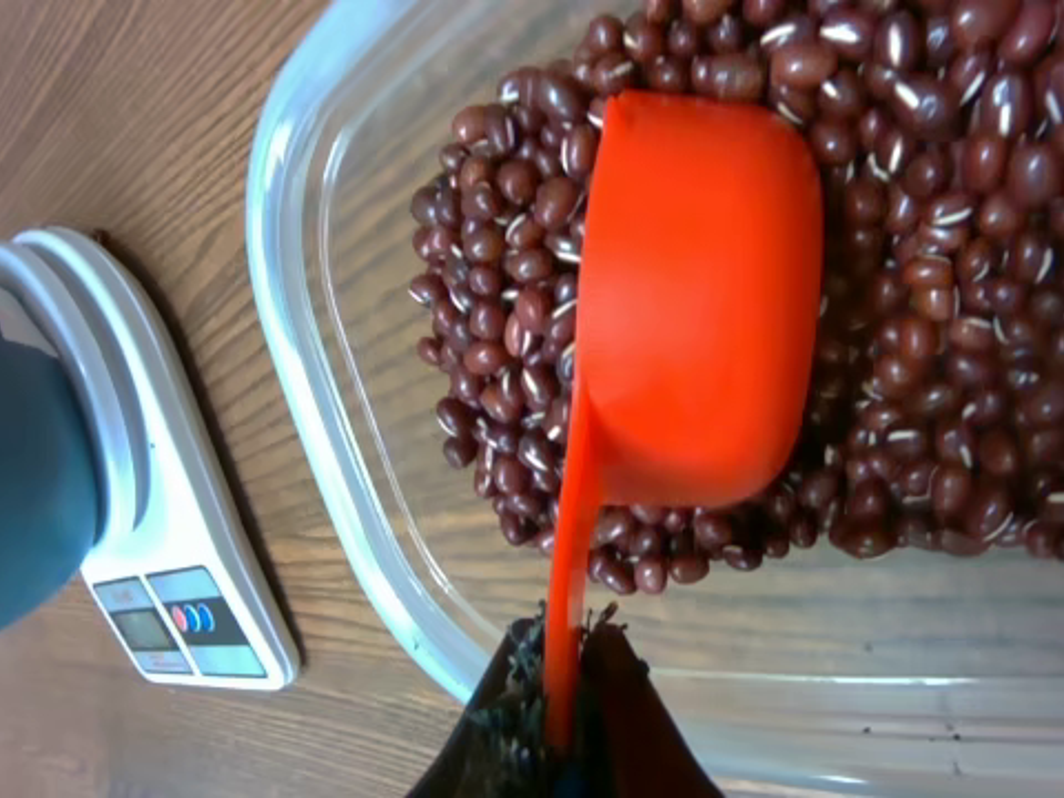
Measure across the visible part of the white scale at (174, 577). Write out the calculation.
Physical size ≈ 21.3 cm
Opposite edges: (36, 231), (219, 685)
Size in pixels = √((219 − 36)² + (685 − 231)²) = 489 px
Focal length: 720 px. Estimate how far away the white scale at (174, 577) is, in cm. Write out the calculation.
Distance = focal length × physical size ÷ size in pixels = 720 × 21.3 ÷ 489 = 31.4 cm
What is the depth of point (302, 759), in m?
0.333
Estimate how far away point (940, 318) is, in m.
0.101
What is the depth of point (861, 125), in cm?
9.9
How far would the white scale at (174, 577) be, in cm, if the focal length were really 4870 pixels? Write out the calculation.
Distance = focal length × physical size ÷ size in pixels = 4870 × 21.3 ÷ 489 = 212.1 cm
